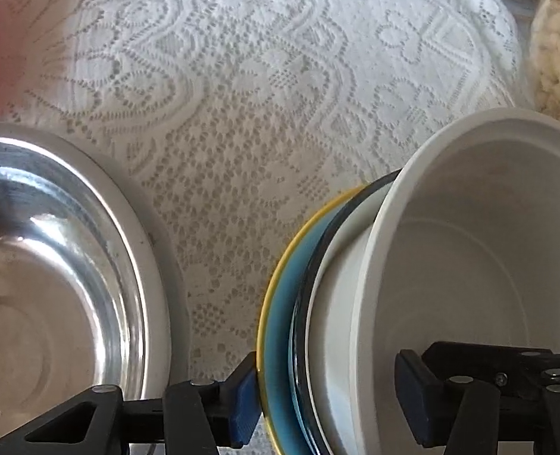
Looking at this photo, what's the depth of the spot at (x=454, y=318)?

Approximately 16.2 cm.

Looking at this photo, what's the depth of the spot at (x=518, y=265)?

Approximately 16.9 cm.

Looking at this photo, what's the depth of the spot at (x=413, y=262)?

Approximately 15.7 cm.

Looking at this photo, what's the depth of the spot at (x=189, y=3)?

Approximately 28.4 cm.

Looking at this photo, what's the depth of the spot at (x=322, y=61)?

Approximately 28.6 cm.

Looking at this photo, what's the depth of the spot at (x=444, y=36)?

Approximately 32.4 cm.

